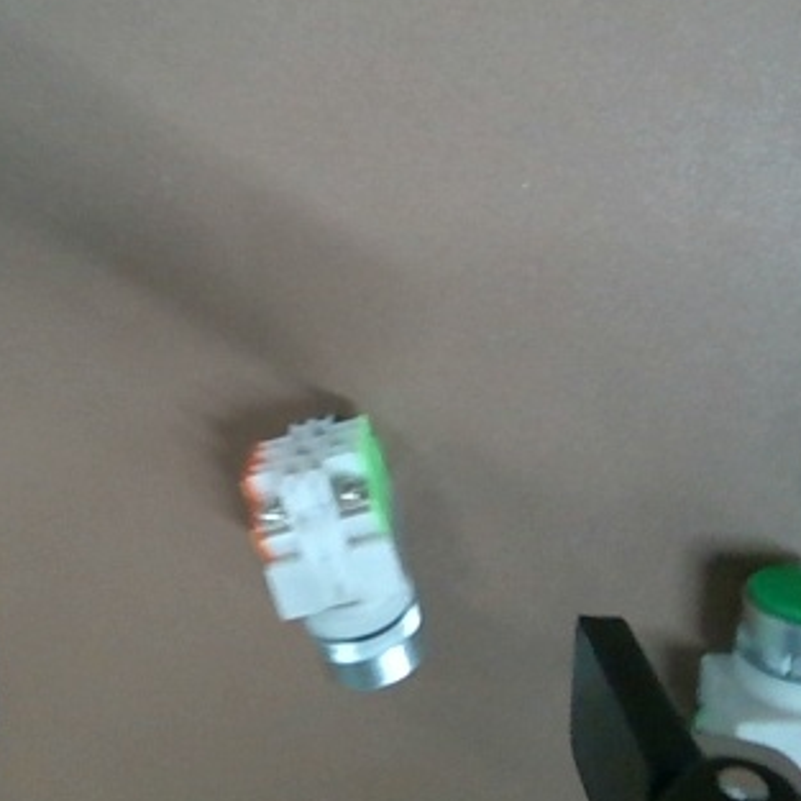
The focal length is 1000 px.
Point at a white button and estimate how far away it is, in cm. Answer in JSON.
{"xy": [333, 536], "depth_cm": 22.3}
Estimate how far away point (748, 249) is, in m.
0.239
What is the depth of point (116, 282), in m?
0.247
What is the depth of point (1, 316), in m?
0.251
